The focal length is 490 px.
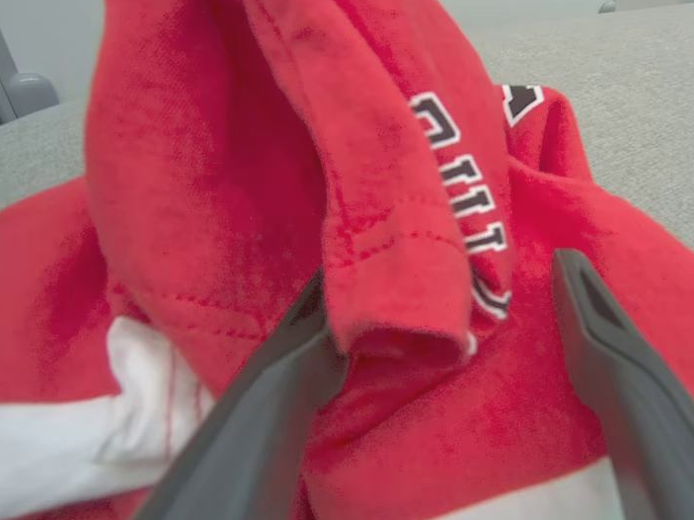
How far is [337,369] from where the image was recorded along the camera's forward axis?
9.0 centimetres

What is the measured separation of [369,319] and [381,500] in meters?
0.038

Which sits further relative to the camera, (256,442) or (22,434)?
(22,434)

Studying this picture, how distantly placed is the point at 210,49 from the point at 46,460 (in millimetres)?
83

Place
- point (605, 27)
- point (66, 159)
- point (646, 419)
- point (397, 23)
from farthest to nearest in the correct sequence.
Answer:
point (605, 27) → point (66, 159) → point (397, 23) → point (646, 419)

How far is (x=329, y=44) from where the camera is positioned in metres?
0.081

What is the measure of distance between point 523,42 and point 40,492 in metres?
0.376

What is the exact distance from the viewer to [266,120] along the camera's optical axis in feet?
0.343

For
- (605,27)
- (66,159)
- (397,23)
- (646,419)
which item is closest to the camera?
(646,419)

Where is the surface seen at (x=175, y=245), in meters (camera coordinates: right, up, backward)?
(-0.032, 0.003, -0.101)

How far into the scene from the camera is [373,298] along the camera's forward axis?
0.245 feet

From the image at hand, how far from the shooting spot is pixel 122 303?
0.364 ft

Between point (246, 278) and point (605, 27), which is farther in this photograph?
point (605, 27)

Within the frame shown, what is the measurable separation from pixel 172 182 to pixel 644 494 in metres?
0.095

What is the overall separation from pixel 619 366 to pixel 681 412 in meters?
0.011

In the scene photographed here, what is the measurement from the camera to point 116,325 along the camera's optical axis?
4.30 inches

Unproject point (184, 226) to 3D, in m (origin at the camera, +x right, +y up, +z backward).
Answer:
(-0.031, 0.007, -0.101)

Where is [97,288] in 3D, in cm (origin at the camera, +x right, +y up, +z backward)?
(-5.3, -0.6, -11.7)

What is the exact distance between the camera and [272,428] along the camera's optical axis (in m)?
0.073

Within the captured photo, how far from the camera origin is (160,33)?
0.098 metres

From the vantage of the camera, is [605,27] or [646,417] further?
[605,27]

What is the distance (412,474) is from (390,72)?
0.074m

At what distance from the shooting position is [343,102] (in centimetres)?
8.0
